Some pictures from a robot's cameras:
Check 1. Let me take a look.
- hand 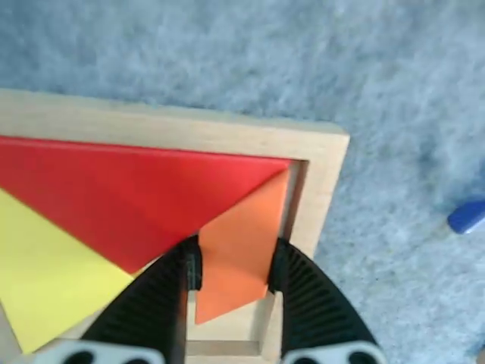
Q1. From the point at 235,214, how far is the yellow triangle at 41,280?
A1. 73mm

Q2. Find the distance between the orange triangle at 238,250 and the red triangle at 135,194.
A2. 38mm

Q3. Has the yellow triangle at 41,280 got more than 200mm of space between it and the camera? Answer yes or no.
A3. no

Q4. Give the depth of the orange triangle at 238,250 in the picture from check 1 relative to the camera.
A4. 113mm

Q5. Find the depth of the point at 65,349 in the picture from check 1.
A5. 70mm

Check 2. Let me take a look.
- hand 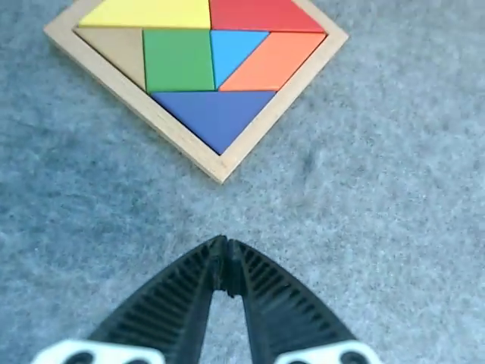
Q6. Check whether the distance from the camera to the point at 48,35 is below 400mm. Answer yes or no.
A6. yes

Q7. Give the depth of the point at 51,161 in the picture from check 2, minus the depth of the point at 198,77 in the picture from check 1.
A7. 85mm

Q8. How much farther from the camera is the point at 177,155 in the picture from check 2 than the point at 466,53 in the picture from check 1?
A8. 97mm

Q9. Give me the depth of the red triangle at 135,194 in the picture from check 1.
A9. 99mm

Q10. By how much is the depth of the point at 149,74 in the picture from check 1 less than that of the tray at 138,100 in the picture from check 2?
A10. 91mm

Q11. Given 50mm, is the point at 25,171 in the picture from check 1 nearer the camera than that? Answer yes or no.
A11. no

